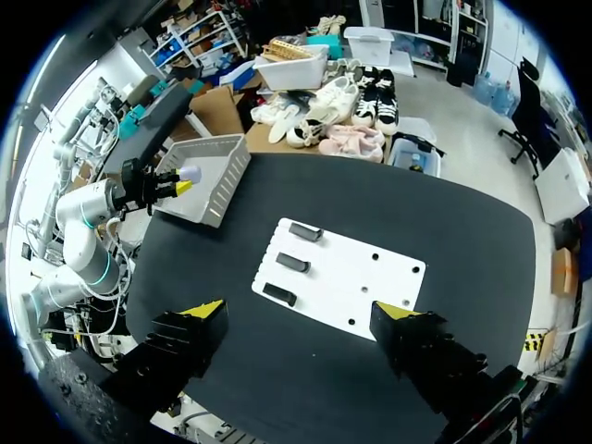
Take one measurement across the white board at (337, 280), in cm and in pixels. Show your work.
Actual span ≈ 16.1 cm
Endpoints: (324, 323), (352, 238)
Span in the image = √((352 - 324)² + (323 - 238)²) = 89 px
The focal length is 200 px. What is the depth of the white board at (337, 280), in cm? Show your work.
Distance from the camera = focal length × actual span / span in the image = 200 × 16.1 / 89 = 36.2 cm
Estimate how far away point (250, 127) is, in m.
1.38
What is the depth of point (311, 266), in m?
0.35
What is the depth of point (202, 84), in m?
2.06
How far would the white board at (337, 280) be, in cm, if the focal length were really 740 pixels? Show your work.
Distance from the camera = focal length × actual span / span in the image = 740 × 16.1 / 89 = 133.9 cm
